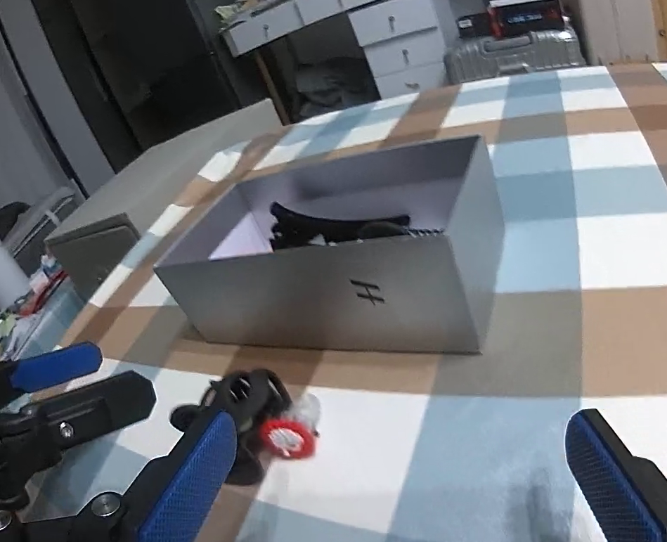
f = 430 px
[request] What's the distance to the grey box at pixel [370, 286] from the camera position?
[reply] 0.180 m
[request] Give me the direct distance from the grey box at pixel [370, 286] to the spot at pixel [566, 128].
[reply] 0.261 m
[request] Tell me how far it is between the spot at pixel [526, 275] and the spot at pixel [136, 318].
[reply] 0.318 m
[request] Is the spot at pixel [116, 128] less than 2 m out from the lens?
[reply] nope
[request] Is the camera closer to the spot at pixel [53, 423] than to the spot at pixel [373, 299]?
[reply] yep
